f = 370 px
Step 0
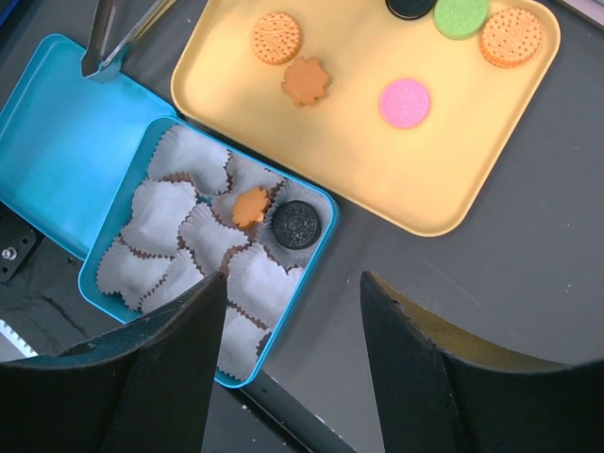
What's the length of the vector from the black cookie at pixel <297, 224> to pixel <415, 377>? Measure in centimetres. ~26.9 centimeters
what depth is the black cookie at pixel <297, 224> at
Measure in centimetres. ~34.6 centimeters
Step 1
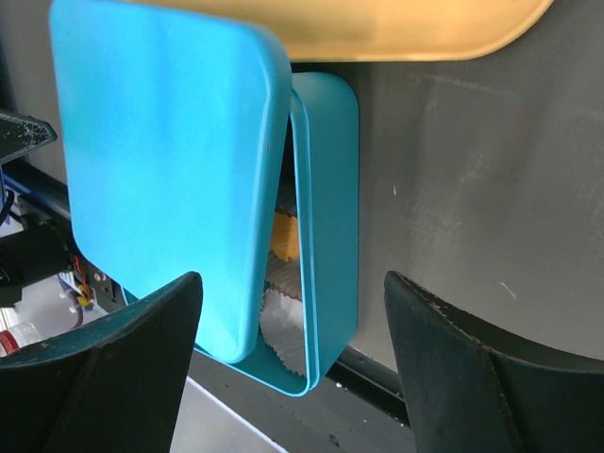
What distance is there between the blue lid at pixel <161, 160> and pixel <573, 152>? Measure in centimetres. ~19.5 centimeters
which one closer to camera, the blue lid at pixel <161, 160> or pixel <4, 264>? the blue lid at pixel <161, 160>
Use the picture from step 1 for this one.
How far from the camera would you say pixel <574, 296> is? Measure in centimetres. ~17.5 centimeters
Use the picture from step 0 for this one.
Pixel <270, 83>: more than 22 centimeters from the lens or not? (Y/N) Y
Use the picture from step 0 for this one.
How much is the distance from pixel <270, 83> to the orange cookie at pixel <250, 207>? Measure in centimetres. ~12.4 centimeters
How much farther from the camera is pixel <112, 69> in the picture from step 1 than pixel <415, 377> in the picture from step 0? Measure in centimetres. 12.1 centimeters
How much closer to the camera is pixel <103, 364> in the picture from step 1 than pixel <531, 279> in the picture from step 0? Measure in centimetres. 25.1 centimeters
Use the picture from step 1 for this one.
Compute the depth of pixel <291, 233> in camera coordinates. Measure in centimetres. ~22.8 centimeters
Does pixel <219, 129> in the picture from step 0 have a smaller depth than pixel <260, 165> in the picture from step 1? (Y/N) N
